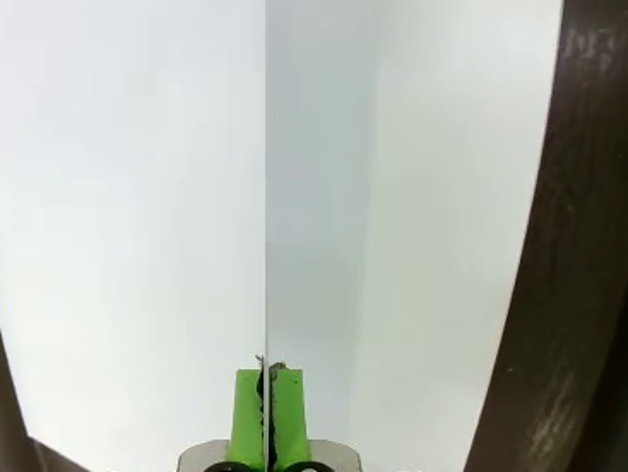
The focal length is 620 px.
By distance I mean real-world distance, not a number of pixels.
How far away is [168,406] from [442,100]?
16.0cm

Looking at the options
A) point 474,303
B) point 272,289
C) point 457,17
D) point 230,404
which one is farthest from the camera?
point 230,404

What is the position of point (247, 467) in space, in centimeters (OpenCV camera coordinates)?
(-1.2, 4.3, 10.8)

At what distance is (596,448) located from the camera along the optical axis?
6.38 inches

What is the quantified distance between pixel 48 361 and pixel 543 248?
21.7 cm

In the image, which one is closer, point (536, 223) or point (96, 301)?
point (536, 223)

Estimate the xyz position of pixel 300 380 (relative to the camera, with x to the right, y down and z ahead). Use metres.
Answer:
(-0.003, 0.031, 0.131)

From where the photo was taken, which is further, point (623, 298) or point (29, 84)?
point (29, 84)

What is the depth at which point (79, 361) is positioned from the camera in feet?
0.814

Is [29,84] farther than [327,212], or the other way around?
[29,84]

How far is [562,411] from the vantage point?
163mm

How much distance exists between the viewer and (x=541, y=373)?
16.2 centimetres

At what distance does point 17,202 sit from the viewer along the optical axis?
22.8 centimetres

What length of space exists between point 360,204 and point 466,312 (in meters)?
0.041

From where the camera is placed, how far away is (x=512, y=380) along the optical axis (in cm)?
16.6

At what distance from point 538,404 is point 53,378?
0.210 m

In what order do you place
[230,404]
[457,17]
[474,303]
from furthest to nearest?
[230,404]
[474,303]
[457,17]

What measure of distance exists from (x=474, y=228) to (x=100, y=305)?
0.146m

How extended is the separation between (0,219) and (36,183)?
0.114 feet

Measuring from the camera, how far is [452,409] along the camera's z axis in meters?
0.178

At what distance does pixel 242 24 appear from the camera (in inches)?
6.30

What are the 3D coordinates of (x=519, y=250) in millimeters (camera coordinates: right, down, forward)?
(52, 4, 152)

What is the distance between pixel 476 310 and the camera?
16.3cm
